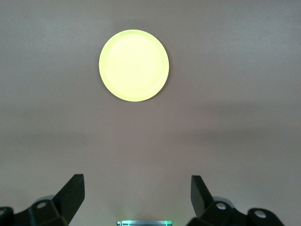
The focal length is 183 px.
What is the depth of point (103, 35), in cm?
48.0
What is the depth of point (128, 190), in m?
0.582
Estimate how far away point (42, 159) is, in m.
0.564
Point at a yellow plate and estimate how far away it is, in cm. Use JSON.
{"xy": [134, 65], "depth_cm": 49.4}
